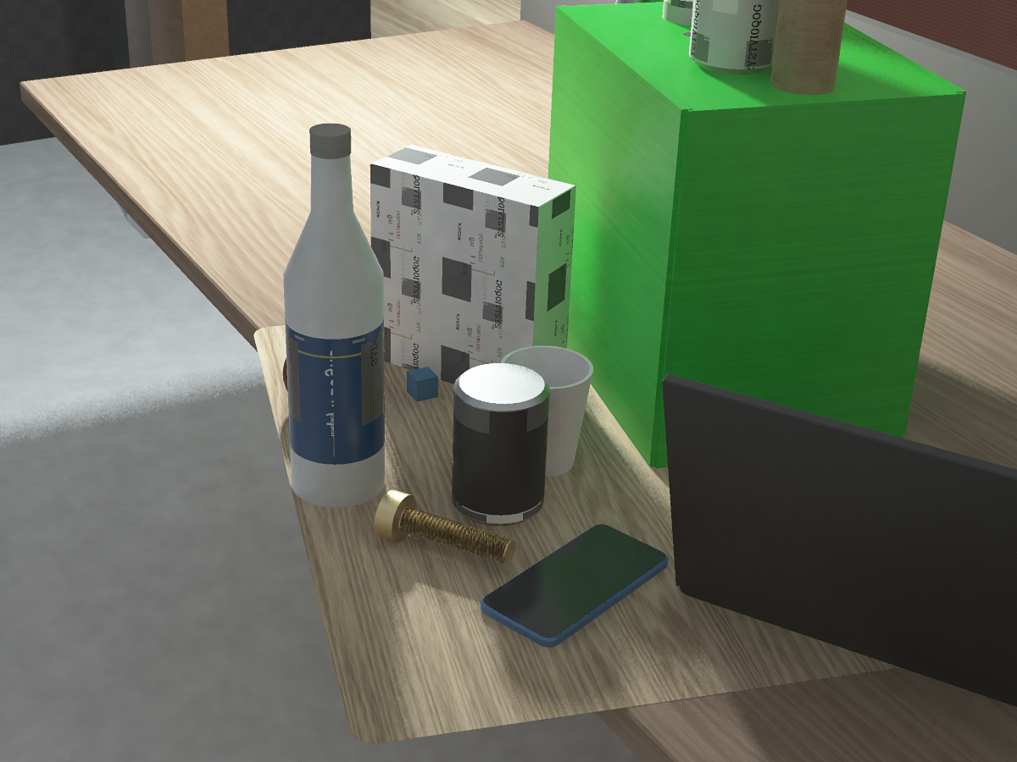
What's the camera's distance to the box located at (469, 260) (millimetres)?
1345
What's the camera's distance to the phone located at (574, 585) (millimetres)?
1128
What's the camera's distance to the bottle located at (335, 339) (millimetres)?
1154
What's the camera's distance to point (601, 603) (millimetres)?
1109
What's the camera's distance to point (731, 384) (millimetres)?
1275
